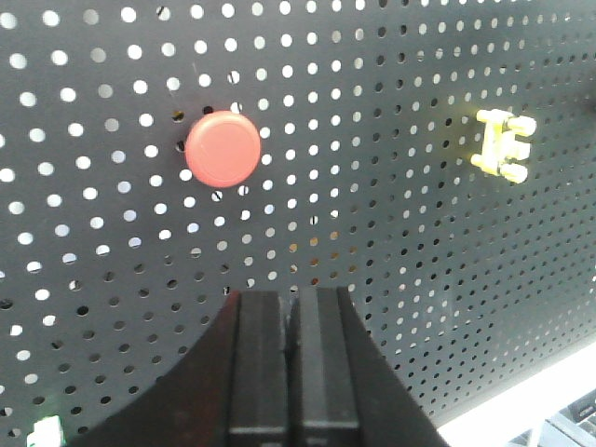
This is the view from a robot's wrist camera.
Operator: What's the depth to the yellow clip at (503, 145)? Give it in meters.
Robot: I'd say 0.307 meters.
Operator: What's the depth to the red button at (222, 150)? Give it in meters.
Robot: I'd say 0.225 meters.
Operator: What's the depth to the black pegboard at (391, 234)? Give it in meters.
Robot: I'd say 0.332 meters.
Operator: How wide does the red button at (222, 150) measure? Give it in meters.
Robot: I'd estimate 0.039 meters.
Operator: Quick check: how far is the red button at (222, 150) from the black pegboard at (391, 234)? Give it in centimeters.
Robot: I get 15.9 centimeters.
